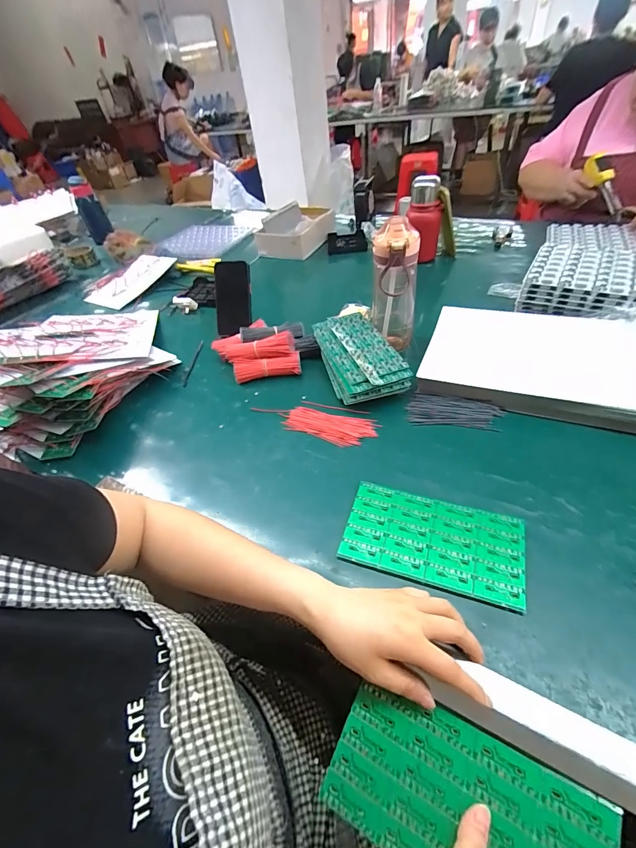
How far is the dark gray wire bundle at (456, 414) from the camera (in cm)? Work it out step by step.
Edge pixels: (406, 406), (501, 417)
Actual span ≈ 14.6 cm
Span in pixels = √((501 - 406)² + (417 - 406)²) = 96 px
Focal length ≈ 360 px
Depth = focal length · actual span / span in pixels = 360 · 14.6 / 96 = 54.8 cm
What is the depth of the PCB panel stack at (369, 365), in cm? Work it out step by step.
Edge pixels: (347, 314), (379, 398)
Actual span ≈ 15.7 cm
Span in pixels = √((379 - 347)² + (398 - 314)²) = 90 px
Depth = focal length · actual span / span in pixels = 360 · 15.7 / 90 = 62.8 cm
